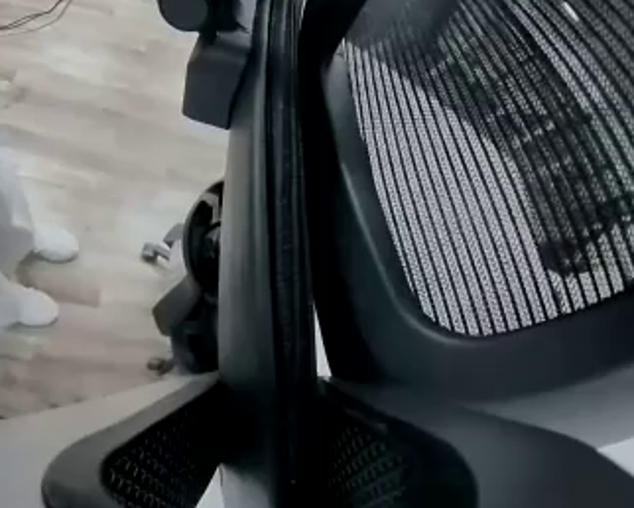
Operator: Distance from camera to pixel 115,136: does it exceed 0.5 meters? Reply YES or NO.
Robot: YES
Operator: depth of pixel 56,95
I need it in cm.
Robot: Roughly 78.5 centimeters.
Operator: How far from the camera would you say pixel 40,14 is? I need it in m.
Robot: Roughly 0.747 meters.
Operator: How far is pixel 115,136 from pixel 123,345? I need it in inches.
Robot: 30.6 inches
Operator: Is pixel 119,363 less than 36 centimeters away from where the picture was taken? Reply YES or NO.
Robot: NO
